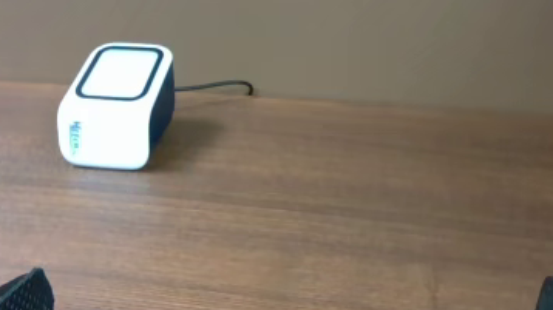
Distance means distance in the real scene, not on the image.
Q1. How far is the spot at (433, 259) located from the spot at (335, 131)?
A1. 8 inches

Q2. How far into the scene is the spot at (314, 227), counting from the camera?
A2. 16 inches

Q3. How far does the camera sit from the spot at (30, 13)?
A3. 25 inches

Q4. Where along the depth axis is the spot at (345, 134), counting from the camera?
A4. 22 inches

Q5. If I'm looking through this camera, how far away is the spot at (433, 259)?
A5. 15 inches

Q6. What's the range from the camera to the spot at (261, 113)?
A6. 23 inches

